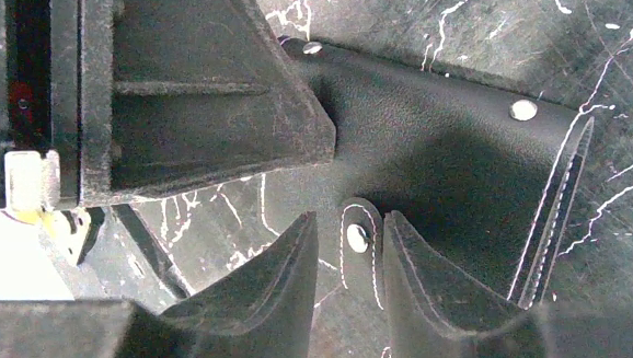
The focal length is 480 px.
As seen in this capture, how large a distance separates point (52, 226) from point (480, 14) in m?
0.351

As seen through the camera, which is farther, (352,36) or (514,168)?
(352,36)

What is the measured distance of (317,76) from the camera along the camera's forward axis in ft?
0.516

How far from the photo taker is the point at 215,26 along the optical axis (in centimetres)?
11.5

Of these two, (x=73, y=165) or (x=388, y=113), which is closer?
(x=73, y=165)

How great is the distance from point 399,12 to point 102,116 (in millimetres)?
94

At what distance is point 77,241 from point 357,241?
0.260 meters

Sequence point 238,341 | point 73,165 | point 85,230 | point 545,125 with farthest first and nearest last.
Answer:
1. point 85,230
2. point 545,125
3. point 73,165
4. point 238,341

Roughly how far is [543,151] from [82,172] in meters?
0.102

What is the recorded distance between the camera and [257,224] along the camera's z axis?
0.724 ft

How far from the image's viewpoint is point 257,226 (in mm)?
221

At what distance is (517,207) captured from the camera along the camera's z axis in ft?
0.396

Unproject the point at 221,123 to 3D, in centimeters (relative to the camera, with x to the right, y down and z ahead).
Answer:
(-2.4, -1.4, 12.4)

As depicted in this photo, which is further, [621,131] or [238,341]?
[621,131]

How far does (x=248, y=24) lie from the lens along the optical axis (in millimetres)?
121

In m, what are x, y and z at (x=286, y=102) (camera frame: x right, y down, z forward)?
(-0.008, -0.022, 0.137)

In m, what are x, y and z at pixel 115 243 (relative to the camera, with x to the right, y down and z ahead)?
(-0.133, 0.043, 0.329)

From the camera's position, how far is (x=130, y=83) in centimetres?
10.0

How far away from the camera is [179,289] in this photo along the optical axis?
0.296 meters

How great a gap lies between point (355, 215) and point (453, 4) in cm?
7.3

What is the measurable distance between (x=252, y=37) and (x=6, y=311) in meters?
0.099

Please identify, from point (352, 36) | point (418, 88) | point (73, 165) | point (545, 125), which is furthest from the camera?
point (352, 36)

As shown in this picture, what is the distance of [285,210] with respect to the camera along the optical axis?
190 millimetres
